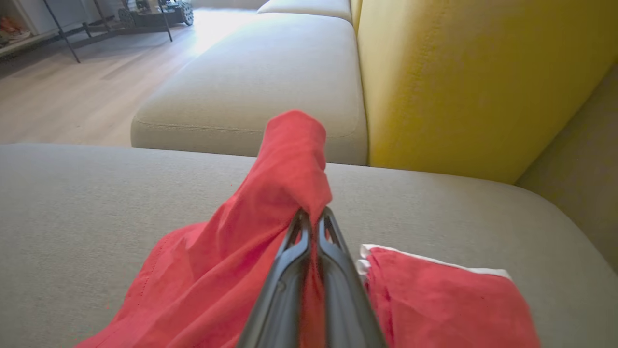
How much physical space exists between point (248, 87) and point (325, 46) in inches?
16.73

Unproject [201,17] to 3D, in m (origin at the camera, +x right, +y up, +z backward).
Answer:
(-1.244, 2.015, -2.659)

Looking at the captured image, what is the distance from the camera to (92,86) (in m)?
1.41

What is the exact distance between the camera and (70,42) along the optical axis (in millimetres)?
1962

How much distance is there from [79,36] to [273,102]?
2.82 meters

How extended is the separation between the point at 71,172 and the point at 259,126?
0.32 metres

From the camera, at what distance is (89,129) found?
110.1cm

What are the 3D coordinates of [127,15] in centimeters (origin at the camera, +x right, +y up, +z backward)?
(-174.8, 171.2, -217.7)

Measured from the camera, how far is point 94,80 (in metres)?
1.47

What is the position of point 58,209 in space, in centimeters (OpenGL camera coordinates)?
(-31.4, -2.0, -28.4)

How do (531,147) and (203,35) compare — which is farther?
(203,35)

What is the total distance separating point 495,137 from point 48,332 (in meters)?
0.63

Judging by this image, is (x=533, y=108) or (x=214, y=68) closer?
(x=533, y=108)

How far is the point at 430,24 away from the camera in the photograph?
0.34m

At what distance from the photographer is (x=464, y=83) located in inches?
14.23

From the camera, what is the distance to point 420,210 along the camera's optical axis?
31.4 cm

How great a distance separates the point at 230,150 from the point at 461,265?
0.46 meters

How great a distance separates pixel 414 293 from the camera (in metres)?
0.19

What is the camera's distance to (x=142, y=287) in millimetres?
194

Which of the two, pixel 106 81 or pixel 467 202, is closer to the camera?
pixel 467 202

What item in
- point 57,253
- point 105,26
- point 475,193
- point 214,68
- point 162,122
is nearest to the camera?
point 57,253

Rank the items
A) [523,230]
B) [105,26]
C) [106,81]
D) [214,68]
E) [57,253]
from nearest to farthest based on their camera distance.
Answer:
1. [57,253]
2. [523,230]
3. [214,68]
4. [106,81]
5. [105,26]

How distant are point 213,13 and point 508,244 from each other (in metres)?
3.67
